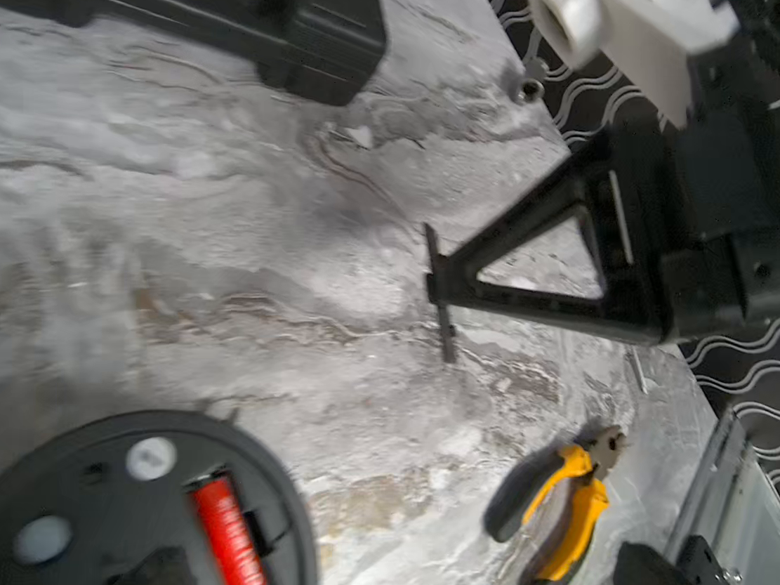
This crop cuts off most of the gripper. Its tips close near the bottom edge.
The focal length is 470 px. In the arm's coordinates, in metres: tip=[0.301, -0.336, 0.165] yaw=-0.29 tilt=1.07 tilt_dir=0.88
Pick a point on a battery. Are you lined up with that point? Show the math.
Battery: at (235, 541)
Where the gripper would land, going straight down: (243, 573)
Error right in the picture ≈ -0.004 m
Error up in the picture ≈ 0.010 m
Picture right, in the arm's axes = (cos(yaw), sin(yaw)) = (cos(-0.29), sin(-0.29)) = (0.958, -0.286)
Picture up, in the arm's axes = (-sin(yaw), cos(yaw)) = (0.286, 0.958)
Move = error right × picture right + error up × picture up = -0.004 × (0.958, -0.286) + 0.010 × (0.286, 0.958) = (-0.001, 0.011) m
New position = tip + move = (0.301, -0.336) + (-0.001, 0.011) = (0.300, -0.325) m
Length of the move = √((-0.001)² + 0.011²) = 0.011 m
Lined up (within 0.02 m)? 0.011 < 0.02, so yes
